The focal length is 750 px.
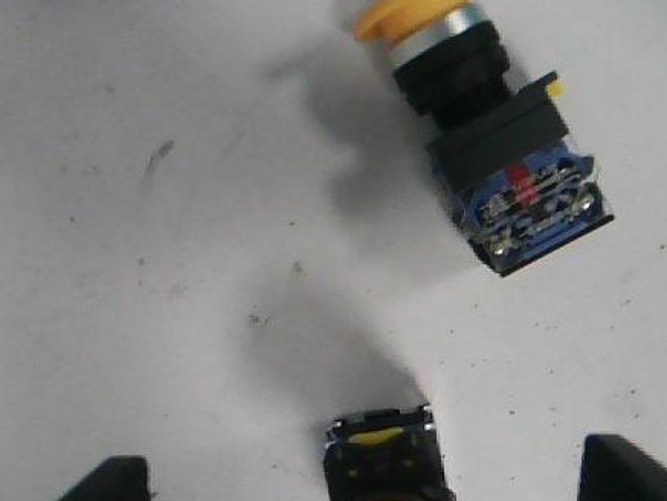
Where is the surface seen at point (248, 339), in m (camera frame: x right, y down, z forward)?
(-0.026, 0.027, 0.228)

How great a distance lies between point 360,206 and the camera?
0.728 feet

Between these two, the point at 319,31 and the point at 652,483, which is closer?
the point at 652,483

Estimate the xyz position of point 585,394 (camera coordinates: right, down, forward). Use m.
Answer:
(0.074, 0.043, 0.219)

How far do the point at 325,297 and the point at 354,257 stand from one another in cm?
1.5

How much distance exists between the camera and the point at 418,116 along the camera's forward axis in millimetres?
218

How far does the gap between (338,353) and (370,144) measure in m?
0.06

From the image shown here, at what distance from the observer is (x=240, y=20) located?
0.22 m

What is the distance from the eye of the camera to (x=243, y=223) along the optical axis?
22.6cm

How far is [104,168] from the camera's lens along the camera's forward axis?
22.9 cm

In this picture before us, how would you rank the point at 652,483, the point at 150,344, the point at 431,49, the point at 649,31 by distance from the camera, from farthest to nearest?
the point at 150,344
the point at 649,31
the point at 431,49
the point at 652,483

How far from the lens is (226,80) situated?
0.732ft

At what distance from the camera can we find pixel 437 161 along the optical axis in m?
0.19

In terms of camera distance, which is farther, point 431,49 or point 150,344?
point 150,344

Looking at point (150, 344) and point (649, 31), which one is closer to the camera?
point (649, 31)

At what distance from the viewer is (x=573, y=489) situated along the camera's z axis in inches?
8.69

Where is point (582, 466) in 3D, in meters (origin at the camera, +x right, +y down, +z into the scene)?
(0.033, 0.028, 0.098)

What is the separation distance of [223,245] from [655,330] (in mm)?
130

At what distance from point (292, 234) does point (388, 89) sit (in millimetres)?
51

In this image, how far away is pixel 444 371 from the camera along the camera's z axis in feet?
0.73

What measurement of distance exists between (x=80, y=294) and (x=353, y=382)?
86 mm

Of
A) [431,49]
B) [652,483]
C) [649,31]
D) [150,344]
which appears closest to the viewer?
[652,483]

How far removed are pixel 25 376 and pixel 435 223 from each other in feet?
0.43
